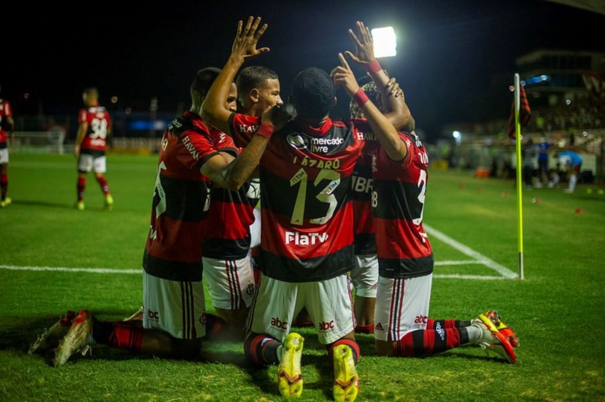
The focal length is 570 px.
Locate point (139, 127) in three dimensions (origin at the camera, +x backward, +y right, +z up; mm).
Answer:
(-70812, -20253, 9189)

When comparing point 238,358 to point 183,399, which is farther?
point 238,358

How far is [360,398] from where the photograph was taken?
3574 millimetres

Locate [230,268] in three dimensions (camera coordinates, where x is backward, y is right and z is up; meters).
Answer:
(-4.63, -0.58, -0.55)

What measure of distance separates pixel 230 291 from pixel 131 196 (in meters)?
12.9

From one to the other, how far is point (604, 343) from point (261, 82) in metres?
3.52

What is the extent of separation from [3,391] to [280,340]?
5.77 feet

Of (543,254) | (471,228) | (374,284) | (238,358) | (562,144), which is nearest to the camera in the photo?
(238,358)

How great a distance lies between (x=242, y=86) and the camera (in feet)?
14.5

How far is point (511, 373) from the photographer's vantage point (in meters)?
4.05

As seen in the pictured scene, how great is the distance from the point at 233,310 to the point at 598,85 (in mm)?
28274

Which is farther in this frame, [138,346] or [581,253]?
[581,253]

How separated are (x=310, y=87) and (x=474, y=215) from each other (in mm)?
11543

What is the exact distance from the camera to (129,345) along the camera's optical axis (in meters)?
4.11

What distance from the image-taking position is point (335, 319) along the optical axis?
3793 mm

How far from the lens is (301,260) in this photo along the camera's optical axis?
3689mm

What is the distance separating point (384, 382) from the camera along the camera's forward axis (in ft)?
12.6

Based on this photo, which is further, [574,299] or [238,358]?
[574,299]

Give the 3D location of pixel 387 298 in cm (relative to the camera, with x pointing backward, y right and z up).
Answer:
(-429, 64, -74)

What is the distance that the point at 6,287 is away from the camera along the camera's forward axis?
20.6 feet

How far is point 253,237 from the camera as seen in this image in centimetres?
511

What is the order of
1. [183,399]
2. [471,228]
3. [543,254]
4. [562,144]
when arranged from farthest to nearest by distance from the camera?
[562,144]
[471,228]
[543,254]
[183,399]

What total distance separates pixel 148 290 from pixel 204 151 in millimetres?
1157
